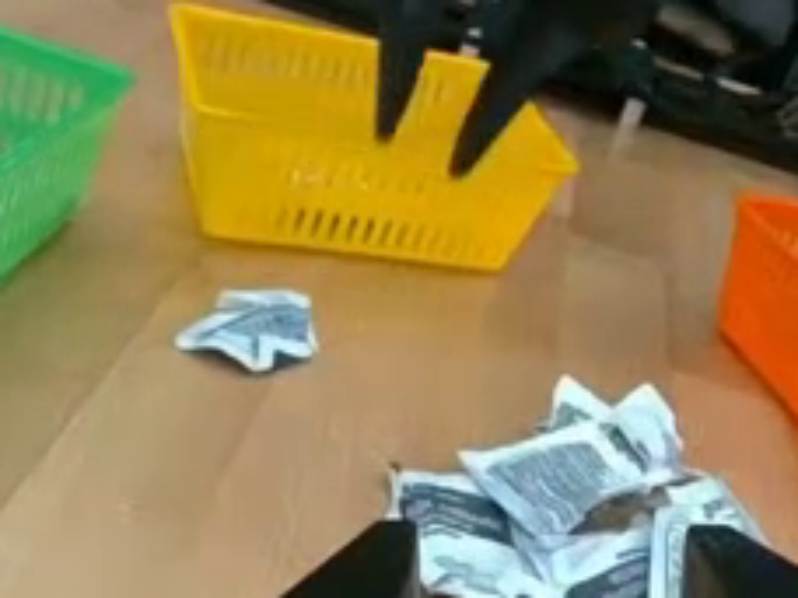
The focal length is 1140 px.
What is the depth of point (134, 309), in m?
0.374
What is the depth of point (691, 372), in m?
0.450
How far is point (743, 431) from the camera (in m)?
0.425
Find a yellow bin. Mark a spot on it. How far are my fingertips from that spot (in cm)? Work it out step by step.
Where the fingertips would meet: pixel (538, 582), depth ≈ 11.0 cm
Yellow bin: pixel (302, 183), depth ≈ 41.6 cm
Forward = object depth - fingertip depth = 41.6 - 11.0 = 30.6 cm
Right of the fingertips ≈ -5.8 cm
Down from the fingertips ≈ -9.3 cm
Total distance = sqrt(forward^2 + right^2 + down^2) = sqrt(30.6^2 + (-5.8)^2 + (-9.3)^2) = 32.5 cm
